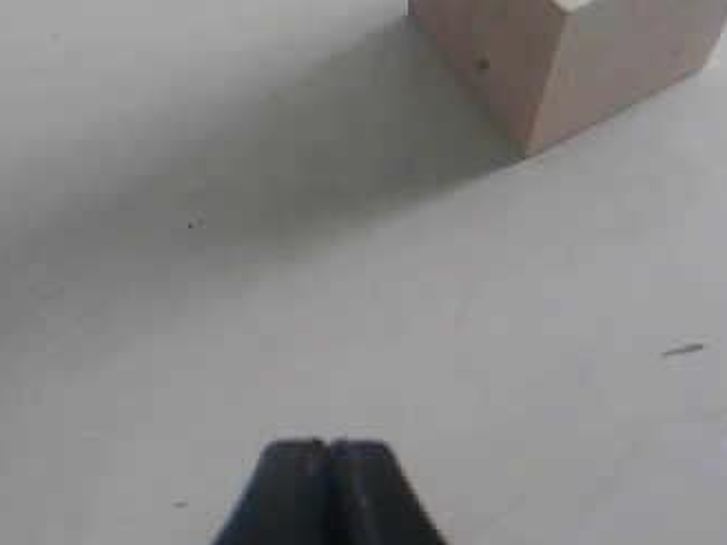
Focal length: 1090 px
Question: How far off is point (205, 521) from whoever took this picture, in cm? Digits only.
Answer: 32.3

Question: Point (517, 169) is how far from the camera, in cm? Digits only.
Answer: 37.9

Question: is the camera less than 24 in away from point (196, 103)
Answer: yes

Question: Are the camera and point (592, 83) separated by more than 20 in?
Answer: no

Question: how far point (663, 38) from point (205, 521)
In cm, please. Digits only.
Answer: 21.2

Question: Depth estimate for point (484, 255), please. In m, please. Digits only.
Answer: 0.364

